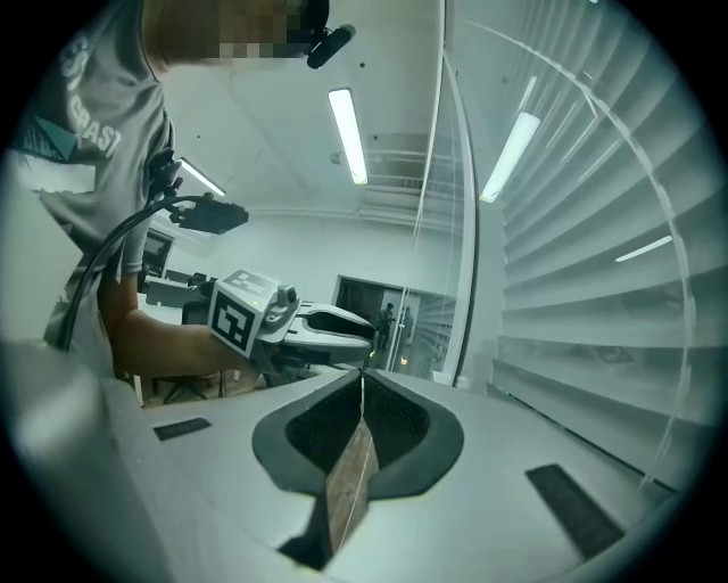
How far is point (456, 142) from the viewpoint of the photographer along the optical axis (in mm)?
368

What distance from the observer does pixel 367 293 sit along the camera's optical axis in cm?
308.3

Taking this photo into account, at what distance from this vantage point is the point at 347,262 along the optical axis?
310.6 cm

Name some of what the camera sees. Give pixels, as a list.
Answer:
- thin cord (363,401)

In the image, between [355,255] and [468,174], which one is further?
[355,255]

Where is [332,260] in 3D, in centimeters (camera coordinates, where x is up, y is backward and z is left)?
(53.8, -316.2, 58.5)

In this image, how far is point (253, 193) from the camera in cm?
346.5

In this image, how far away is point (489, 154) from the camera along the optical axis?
0.18 m

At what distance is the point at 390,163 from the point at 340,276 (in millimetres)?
2021

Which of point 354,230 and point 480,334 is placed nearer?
point 480,334

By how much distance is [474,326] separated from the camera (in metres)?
0.15

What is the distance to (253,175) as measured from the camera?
290.7 cm

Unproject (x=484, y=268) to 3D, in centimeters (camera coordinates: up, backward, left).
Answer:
(2.2, -16.0, -12.8)

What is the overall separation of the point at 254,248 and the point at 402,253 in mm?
3258

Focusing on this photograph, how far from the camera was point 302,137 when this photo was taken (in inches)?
81.26

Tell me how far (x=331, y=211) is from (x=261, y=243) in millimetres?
1860

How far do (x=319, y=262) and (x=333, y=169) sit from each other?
5.673 feet

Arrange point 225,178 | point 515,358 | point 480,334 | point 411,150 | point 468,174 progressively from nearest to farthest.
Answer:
1. point 515,358
2. point 480,334
3. point 468,174
4. point 411,150
5. point 225,178
